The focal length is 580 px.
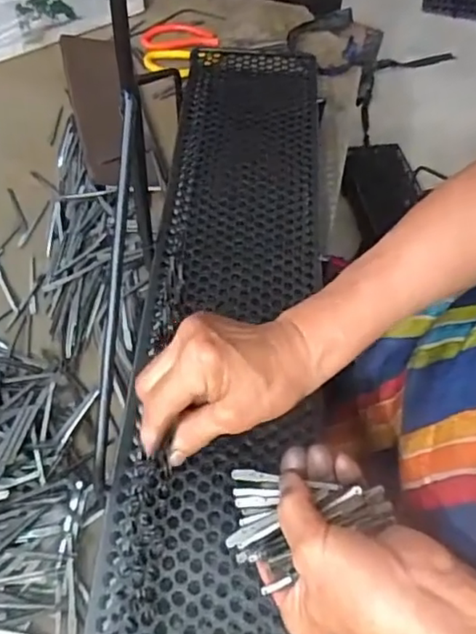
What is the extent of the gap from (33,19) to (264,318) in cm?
53.5

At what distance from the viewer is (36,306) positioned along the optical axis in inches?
21.47

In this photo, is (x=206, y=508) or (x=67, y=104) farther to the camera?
(x=67, y=104)

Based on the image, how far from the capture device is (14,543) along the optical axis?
0.429m

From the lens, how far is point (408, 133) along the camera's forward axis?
1.459 meters

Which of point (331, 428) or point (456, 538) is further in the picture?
point (331, 428)

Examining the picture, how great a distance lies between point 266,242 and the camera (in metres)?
0.509

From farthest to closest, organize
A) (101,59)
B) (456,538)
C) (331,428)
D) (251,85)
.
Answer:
(101,59) > (251,85) > (331,428) > (456,538)

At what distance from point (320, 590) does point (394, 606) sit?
0.039m

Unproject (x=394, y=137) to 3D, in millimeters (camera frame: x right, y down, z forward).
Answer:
(398, -466, 1459)

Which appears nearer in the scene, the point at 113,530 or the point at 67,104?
the point at 113,530

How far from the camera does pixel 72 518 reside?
44.5cm

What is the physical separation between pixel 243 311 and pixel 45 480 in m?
0.198

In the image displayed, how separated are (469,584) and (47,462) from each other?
305mm

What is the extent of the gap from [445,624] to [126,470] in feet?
0.696

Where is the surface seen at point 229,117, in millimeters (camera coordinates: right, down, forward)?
(-10, -213, 592)

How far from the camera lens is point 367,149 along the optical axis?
1.270 metres

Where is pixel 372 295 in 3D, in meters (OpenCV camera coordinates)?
(0.084, -0.016, 0.370)

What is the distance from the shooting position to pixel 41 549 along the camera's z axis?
43.2 cm

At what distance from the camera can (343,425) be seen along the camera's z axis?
1.783 feet

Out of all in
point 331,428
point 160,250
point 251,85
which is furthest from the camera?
point 251,85

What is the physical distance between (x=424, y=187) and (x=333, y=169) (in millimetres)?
701

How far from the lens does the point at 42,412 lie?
19.06 inches
